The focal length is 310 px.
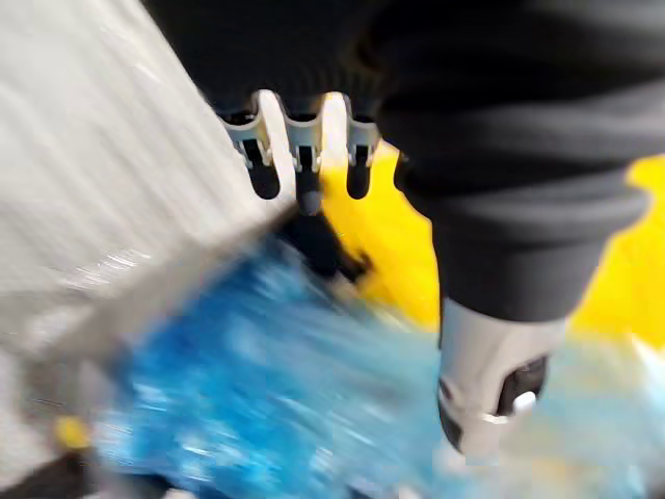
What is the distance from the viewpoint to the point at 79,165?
1.542 ft

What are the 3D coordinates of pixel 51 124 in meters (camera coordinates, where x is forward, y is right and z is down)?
(0.450, -0.423, -0.196)

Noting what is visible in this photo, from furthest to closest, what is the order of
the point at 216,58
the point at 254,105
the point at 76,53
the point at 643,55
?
the point at 76,53 → the point at 254,105 → the point at 216,58 → the point at 643,55

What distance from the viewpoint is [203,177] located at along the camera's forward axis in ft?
2.057

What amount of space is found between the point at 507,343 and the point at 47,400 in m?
0.555

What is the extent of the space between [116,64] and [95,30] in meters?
0.058

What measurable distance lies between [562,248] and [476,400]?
0.214 ft

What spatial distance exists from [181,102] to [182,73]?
0.214ft

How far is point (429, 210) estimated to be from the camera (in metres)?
0.060

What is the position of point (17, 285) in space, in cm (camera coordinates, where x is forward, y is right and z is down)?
(39.7, -41.8, 3.4)

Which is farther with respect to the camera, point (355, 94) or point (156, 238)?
point (156, 238)

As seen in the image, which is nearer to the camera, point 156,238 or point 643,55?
point 643,55

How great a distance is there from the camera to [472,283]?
63mm

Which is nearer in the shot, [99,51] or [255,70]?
[255,70]

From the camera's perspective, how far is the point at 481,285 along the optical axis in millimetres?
62

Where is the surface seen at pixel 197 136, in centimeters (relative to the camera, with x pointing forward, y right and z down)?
(63.1, -29.0, -24.6)

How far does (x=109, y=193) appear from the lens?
495 millimetres

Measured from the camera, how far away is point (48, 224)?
432mm

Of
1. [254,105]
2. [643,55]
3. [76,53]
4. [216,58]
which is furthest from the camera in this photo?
[76,53]

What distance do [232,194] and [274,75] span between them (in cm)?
65.6

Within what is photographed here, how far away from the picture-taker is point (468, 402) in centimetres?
10.0

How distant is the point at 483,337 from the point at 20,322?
1.802ft

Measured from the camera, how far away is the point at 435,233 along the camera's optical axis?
0.209 feet
